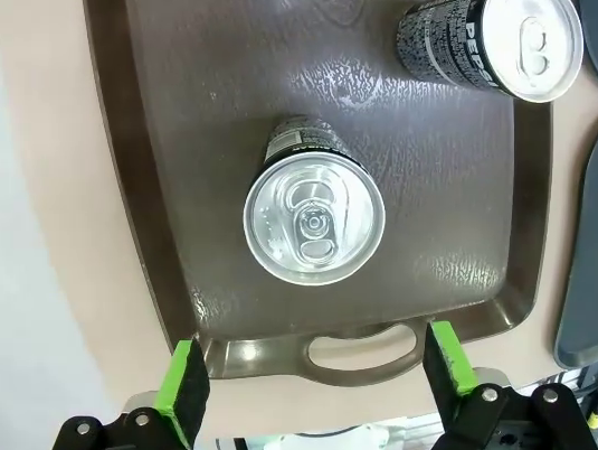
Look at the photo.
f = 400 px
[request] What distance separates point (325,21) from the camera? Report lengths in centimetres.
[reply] 22.5 cm
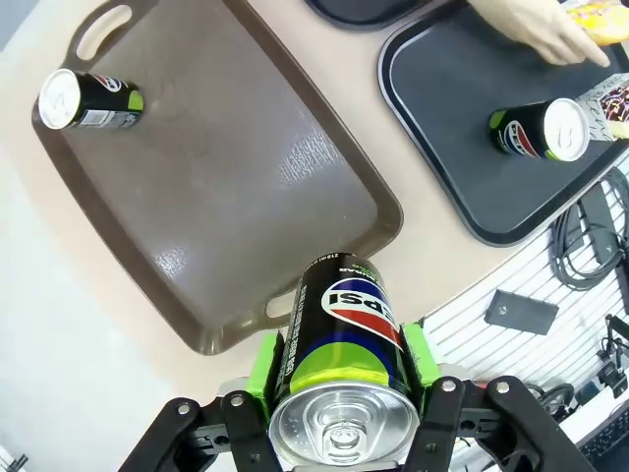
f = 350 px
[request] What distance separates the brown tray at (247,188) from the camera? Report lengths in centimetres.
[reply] 36.0 cm
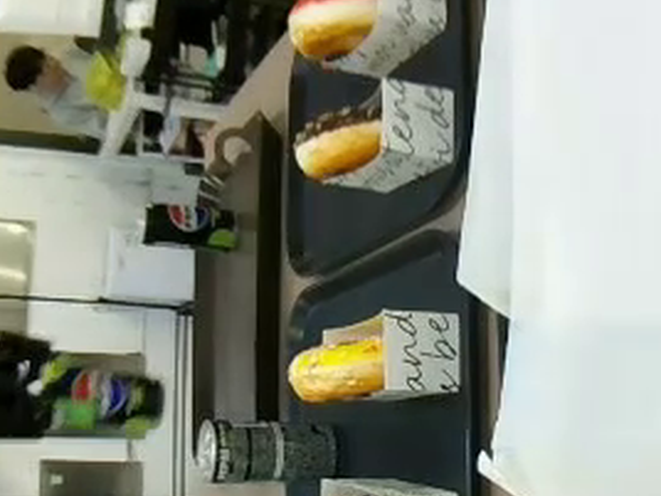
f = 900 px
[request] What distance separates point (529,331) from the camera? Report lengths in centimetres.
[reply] 45.2 cm
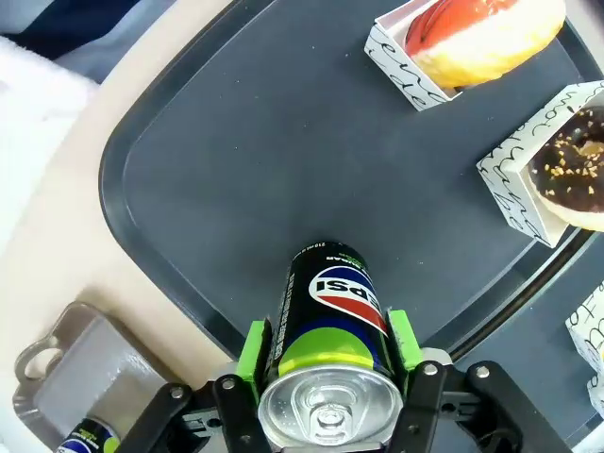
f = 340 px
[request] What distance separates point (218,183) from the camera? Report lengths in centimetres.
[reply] 20.3 cm
